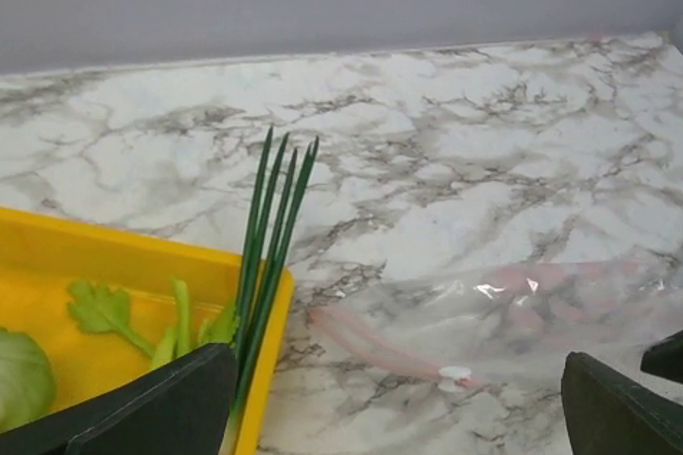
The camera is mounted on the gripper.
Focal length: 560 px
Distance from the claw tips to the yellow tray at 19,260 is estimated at 0.409 m.
